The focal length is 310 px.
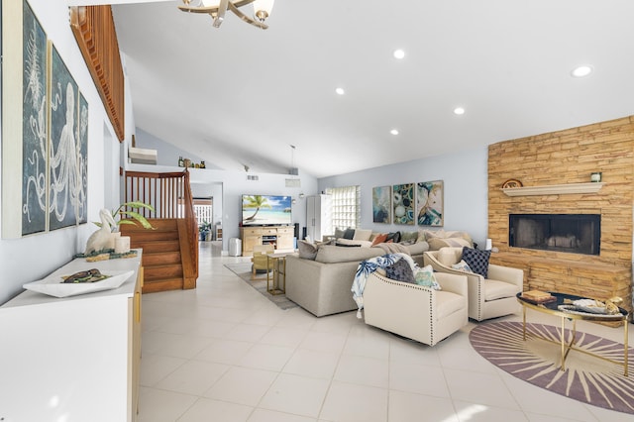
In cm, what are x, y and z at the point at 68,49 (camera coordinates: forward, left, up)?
(192, 154, 100)

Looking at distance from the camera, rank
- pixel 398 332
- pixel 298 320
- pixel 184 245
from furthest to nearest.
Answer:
pixel 184 245
pixel 298 320
pixel 398 332

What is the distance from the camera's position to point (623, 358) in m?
2.93

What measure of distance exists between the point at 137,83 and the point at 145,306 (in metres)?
5.03

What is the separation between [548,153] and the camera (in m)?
5.04

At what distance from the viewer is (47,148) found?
1461 millimetres

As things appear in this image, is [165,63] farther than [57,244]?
Yes

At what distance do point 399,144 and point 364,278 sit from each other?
407 cm

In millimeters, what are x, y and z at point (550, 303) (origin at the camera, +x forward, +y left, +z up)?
(2984, -2247, -892)

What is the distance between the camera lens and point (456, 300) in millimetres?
3293

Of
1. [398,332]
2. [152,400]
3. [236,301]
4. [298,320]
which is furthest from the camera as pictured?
[236,301]

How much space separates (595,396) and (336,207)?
332 inches

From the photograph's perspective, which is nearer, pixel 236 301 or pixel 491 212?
pixel 236 301

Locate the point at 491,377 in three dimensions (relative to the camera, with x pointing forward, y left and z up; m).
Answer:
(2.53, -1.43, -1.36)

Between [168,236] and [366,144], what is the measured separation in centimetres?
464

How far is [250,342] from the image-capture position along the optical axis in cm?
318

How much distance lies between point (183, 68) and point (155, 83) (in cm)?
139

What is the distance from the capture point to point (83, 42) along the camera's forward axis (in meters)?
2.10

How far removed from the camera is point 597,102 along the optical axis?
161 inches

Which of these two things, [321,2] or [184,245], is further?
[184,245]

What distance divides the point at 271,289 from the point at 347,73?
364 cm

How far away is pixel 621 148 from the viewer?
4.23m

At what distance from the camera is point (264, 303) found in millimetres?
4488
